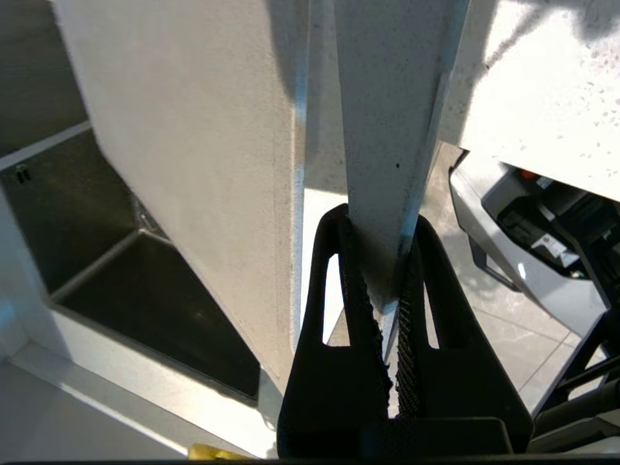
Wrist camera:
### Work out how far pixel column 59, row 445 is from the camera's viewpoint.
About 80.9 centimetres

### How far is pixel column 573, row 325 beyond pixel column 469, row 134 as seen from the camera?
About 69.2 centimetres

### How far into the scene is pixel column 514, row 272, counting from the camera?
About 97.0 centimetres

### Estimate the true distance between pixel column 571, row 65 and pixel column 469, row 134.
About 6.5 centimetres

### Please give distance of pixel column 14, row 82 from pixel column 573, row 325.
About 117.2 centimetres

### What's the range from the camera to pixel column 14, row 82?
About 56.7 centimetres

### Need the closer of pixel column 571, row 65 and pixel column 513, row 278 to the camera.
Pixel column 571, row 65

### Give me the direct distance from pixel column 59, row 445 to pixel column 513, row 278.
About 103.1 centimetres

